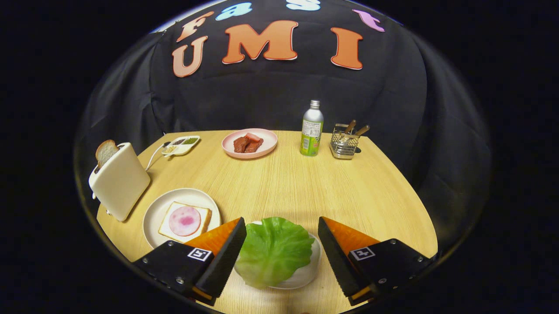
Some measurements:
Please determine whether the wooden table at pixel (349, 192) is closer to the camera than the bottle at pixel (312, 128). yes
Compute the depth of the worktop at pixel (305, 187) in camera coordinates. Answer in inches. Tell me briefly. The distance between the lens and the worktop at pixel (305, 187) is 13.7 inches.
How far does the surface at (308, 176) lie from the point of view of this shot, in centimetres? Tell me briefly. The camera sees the surface at (308, 176) at a depth of 38.6 centimetres.
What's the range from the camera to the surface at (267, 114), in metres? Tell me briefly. The surface at (267, 114) has a depth from the camera of 0.692 metres.
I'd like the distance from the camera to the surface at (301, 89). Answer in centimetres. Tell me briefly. Relative to the camera, the surface at (301, 89) sits at a depth of 59.1 centimetres.
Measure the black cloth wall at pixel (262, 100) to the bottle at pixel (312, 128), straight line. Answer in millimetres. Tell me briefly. The black cloth wall at pixel (262, 100) and the bottle at pixel (312, 128) are 396 millimetres apart.
